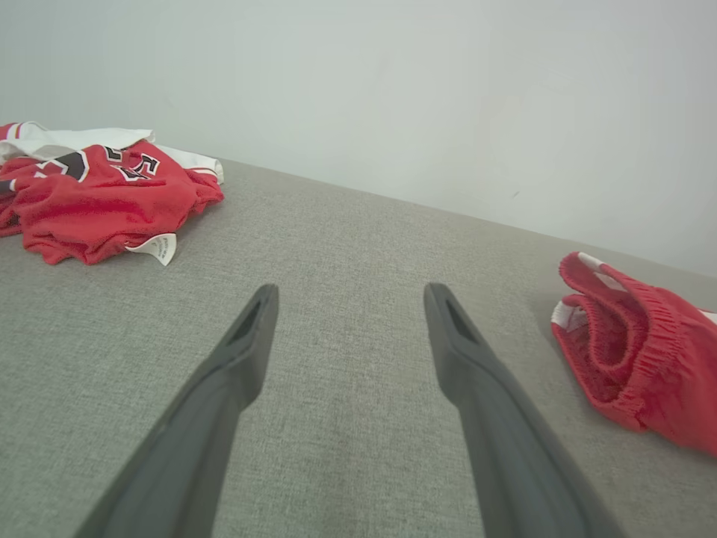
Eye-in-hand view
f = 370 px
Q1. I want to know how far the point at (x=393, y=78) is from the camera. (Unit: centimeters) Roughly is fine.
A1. 55 cm

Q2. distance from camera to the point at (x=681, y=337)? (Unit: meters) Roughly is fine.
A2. 0.20 m

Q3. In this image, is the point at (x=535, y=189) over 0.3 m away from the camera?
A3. Yes

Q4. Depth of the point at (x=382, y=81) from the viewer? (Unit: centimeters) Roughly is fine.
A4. 55 cm

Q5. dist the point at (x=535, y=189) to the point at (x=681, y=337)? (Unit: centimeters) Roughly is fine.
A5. 46 cm

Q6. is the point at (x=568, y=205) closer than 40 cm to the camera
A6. No

